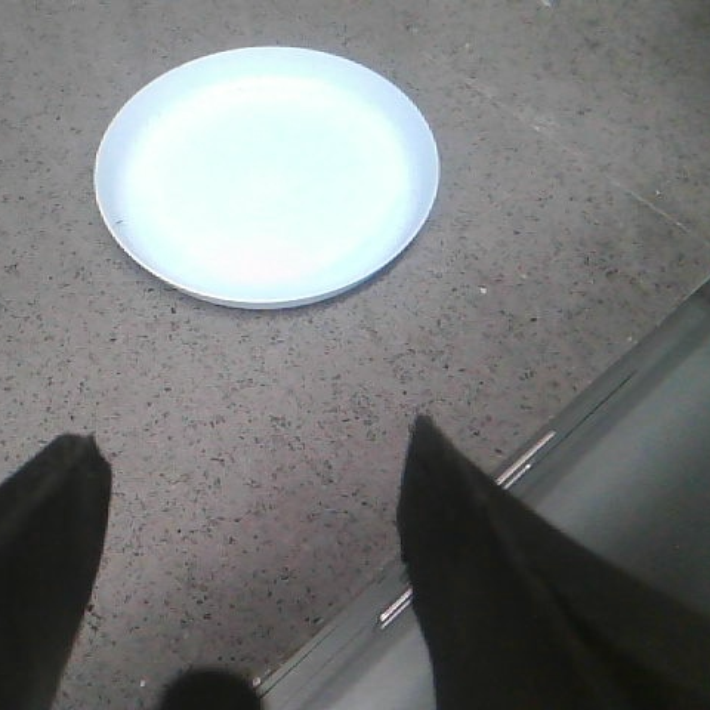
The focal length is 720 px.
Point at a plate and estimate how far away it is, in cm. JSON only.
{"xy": [268, 173], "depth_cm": 40.6}
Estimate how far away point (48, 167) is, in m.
0.422
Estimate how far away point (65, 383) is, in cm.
34.6
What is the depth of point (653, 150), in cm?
40.8
